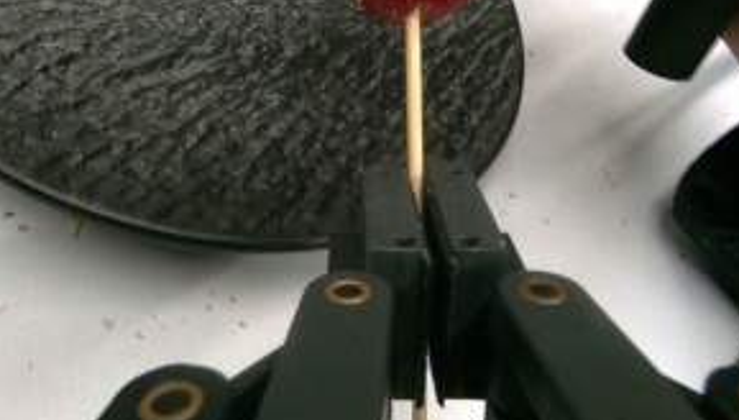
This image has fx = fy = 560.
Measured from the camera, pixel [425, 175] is 9.9 centimeters away.
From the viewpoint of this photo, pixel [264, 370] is 7.1 centimeters away.
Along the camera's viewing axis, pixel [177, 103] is 14.8 centimeters out.
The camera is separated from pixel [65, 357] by 12.3 centimeters.
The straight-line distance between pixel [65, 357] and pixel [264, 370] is 7.6 centimeters.
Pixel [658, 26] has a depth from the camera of 18.7 centimeters.
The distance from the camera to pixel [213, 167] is 13.9 centimeters.
